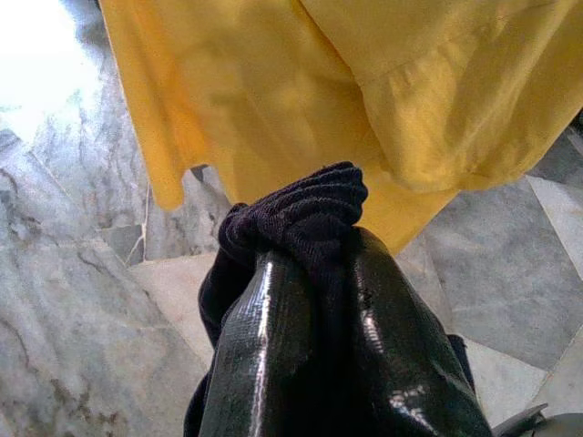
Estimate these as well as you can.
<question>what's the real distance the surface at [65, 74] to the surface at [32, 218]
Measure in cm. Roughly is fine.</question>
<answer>around 48 cm</answer>
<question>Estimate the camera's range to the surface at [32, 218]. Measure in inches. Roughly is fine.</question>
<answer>around 32 in</answer>
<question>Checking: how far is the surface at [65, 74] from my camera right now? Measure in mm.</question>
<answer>around 1043 mm</answer>
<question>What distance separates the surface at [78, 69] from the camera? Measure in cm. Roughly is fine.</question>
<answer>around 105 cm</answer>
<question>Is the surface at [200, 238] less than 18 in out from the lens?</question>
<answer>no</answer>
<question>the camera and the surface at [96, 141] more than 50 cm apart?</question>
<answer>yes</answer>
